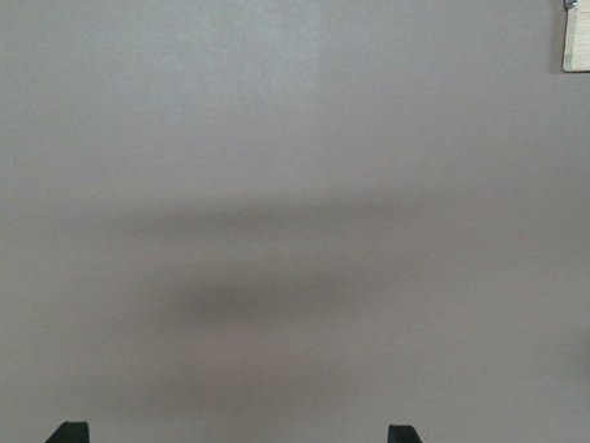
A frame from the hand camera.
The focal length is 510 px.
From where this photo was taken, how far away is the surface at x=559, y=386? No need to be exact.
Somewhere near 62 centimetres.

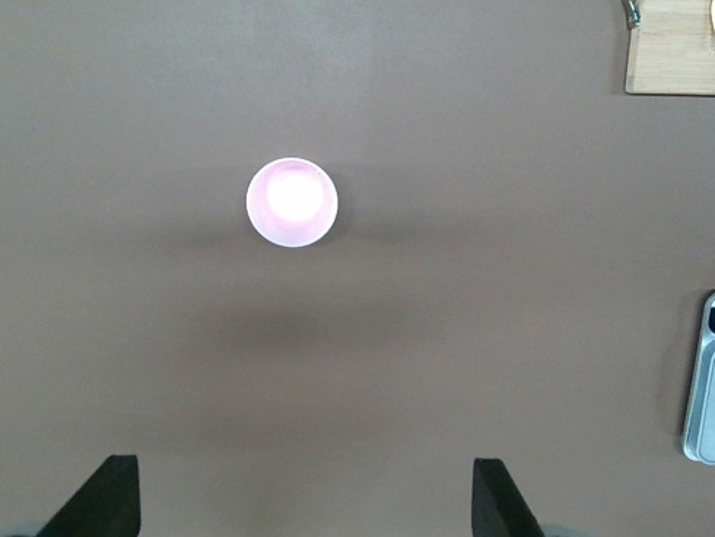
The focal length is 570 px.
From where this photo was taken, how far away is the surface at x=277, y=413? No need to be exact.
Somewhere near 62 centimetres.

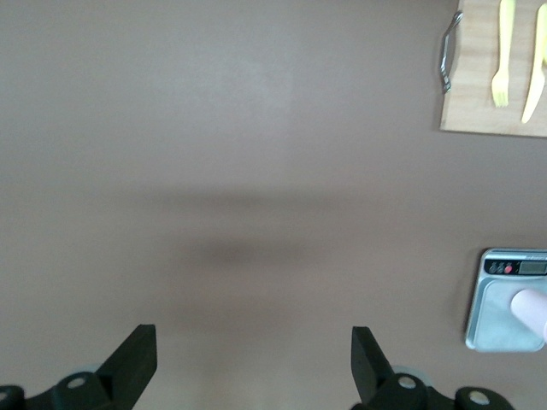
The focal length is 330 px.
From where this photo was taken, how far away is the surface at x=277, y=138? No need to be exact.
Somewhere near 53 centimetres.

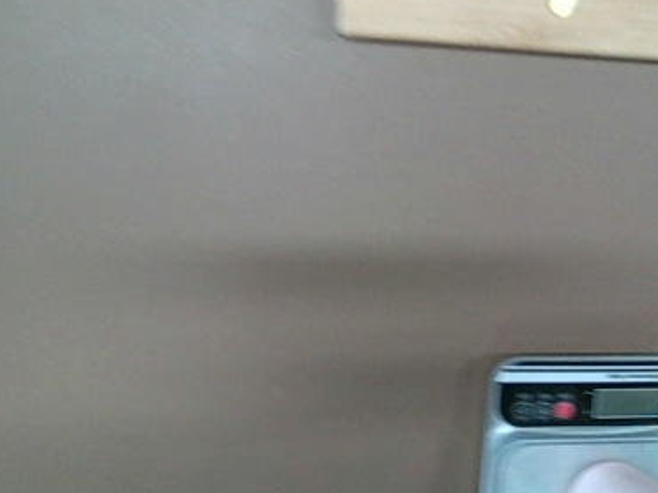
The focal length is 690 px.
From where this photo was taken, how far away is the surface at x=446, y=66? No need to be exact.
Somewhere near 43 centimetres.

